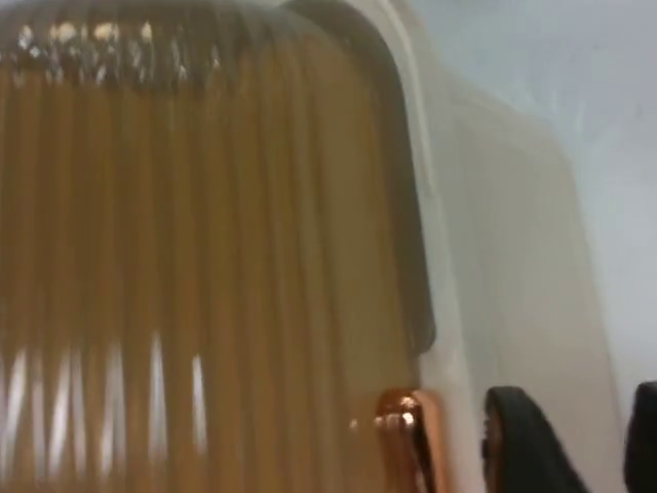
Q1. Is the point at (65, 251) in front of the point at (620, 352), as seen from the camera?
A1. Yes.

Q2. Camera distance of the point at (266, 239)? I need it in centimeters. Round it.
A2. 19 cm.

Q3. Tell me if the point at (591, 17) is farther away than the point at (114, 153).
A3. Yes.

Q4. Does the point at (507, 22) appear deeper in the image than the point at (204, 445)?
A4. Yes.

